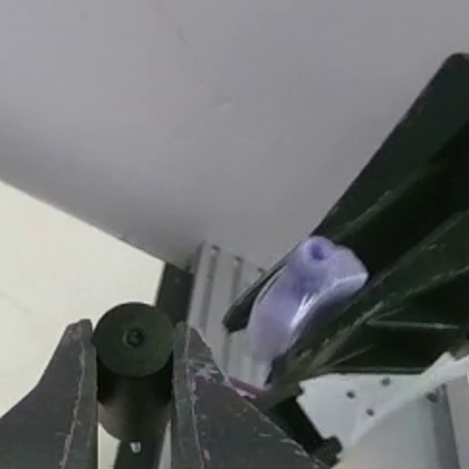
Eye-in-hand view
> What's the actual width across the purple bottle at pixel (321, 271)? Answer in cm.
Around 1.7 cm.
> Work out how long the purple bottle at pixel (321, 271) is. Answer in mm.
Around 44 mm.
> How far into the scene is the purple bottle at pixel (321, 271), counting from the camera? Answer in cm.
Around 23.0 cm.
